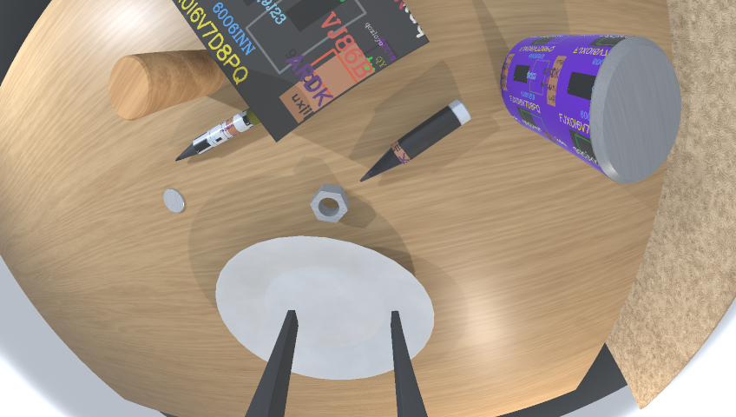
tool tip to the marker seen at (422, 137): 12.7 cm
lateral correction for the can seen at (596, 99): 10.5 cm right
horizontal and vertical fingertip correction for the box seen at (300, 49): 2.5 cm left, then 10.9 cm up
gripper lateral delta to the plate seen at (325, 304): 3.1 cm left
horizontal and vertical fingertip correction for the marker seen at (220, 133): 9.7 cm left, then 5.7 cm up
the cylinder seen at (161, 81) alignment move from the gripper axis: 9.6 cm left, then 10.3 cm up
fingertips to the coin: 21.4 cm
